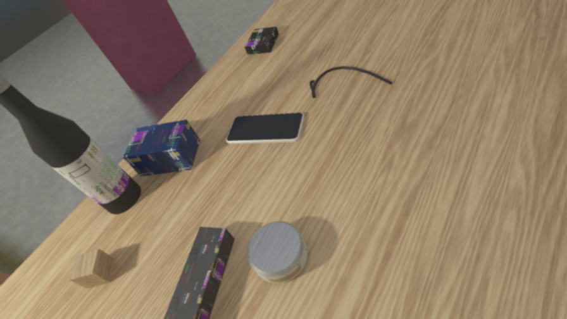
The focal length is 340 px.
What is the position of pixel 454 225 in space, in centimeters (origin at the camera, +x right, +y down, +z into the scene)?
(23.7, 9.2, 46.9)

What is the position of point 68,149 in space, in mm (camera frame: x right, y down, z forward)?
(-342, -17, 537)

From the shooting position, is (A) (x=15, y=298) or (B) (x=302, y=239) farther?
(A) (x=15, y=298)

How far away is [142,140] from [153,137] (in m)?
0.03

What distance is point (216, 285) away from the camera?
49.6 centimetres

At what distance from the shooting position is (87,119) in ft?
8.35

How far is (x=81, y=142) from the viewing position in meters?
0.55

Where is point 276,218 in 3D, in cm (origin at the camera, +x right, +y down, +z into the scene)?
(-1.1, 9.7, 55.5)

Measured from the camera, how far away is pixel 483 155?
1.724 feet

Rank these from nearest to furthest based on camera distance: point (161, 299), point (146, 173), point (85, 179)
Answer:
1. point (161, 299)
2. point (85, 179)
3. point (146, 173)

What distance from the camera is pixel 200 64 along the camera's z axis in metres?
2.60

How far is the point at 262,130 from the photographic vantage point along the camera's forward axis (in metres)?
0.69

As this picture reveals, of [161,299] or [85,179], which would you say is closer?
[161,299]

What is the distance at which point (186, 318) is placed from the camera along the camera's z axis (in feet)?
1.48

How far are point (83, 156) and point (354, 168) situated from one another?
45.2cm

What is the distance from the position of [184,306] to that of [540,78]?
689 millimetres

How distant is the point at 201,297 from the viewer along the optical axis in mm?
462

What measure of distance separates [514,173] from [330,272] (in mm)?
306

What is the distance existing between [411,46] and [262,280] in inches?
22.95

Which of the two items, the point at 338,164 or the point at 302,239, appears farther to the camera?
the point at 338,164

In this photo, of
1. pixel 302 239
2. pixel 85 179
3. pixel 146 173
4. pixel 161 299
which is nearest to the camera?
pixel 302 239

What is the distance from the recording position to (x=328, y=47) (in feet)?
2.72

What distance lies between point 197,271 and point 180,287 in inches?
1.19
